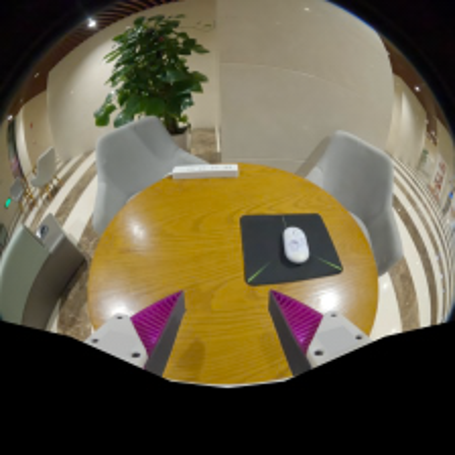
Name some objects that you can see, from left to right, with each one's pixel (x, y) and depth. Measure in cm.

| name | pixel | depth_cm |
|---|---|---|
| grey chair | [133, 157] | 98.0 |
| white power strip | [189, 171] | 60.2 |
| black mouse pad | [265, 263] | 39.3 |
| white computer mouse | [295, 242] | 39.6 |
| grey chair | [360, 175] | 83.8 |

